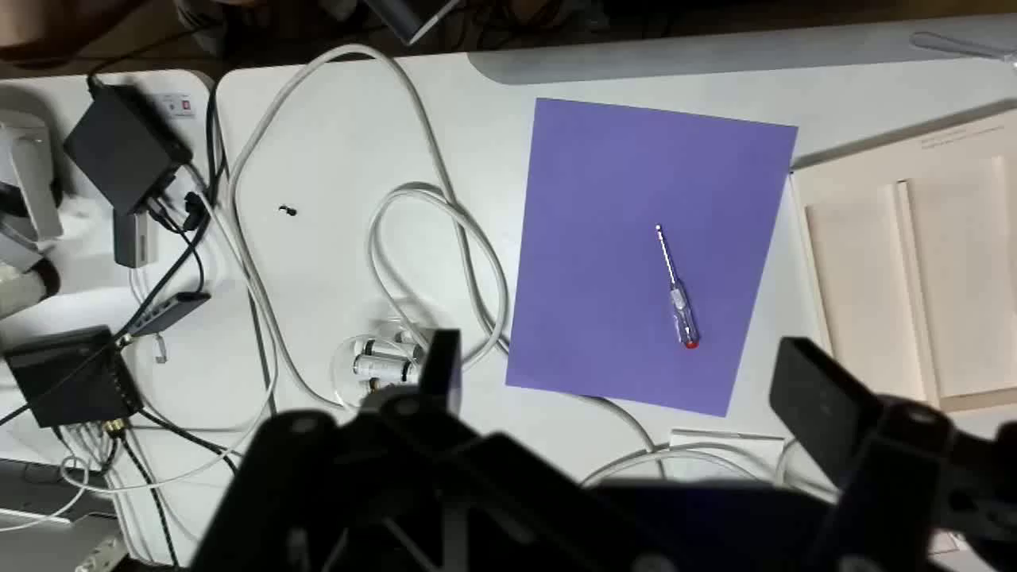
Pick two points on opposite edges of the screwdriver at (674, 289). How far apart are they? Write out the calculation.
Physical size ≈ 14.3 cm
Endpoints: (656, 225), (692, 348)
Size in pixels = sqrt((692 - 656)^2 + (348 - 225)^2) = 128 px
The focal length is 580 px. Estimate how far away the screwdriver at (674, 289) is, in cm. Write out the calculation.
Distance from the camera = focal length * physical size / size in pixels = 580 * 14.3 / 128 = 64.8 cm
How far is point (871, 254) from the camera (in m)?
0.58
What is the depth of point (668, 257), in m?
0.63
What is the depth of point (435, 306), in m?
0.70
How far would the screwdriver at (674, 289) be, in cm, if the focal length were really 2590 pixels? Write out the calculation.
Distance from the camera = focal length * physical size / size in pixels = 2590 * 14.3 / 128 = 289.4 cm
